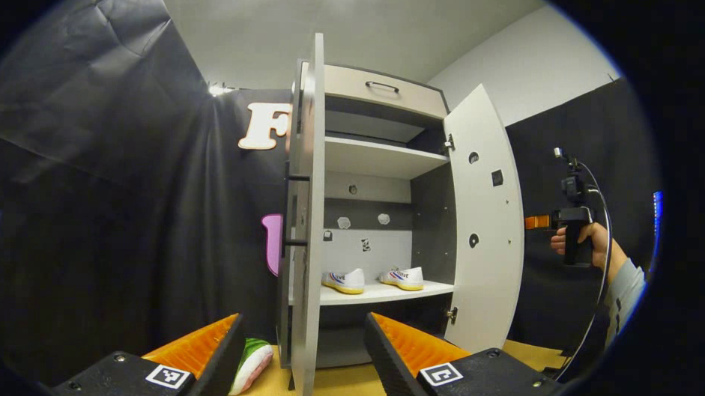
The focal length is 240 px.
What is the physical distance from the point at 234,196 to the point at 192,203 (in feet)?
0.576

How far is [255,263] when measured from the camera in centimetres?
85.7

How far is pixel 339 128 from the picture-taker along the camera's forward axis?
827mm

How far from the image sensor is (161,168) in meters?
0.588

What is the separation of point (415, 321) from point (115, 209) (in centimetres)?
101.7

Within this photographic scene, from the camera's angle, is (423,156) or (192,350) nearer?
(192,350)

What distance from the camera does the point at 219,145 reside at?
927 millimetres

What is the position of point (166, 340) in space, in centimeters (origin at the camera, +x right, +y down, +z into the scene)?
(-60.1, 56.1, 48.6)

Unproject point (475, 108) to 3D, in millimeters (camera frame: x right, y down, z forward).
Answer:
(376, -296, 594)

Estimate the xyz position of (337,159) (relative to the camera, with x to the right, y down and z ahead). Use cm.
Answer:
(-4.3, -13.1, 71.6)

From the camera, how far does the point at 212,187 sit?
2.832ft

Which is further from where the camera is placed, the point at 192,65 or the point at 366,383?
the point at 192,65

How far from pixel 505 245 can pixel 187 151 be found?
113.5cm

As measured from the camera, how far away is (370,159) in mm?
716

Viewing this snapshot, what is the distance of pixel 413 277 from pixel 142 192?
0.811m

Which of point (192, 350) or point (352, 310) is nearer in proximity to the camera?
point (192, 350)

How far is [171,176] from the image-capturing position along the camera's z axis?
2.156ft

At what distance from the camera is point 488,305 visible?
1.549ft

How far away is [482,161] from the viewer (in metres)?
0.578

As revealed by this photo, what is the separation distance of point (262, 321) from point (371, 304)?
0.457 meters

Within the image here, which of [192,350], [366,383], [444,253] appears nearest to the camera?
[192,350]

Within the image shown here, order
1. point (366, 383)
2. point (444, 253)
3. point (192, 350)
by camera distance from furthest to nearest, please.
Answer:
point (444, 253) > point (366, 383) > point (192, 350)

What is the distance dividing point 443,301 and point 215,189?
38.19 inches
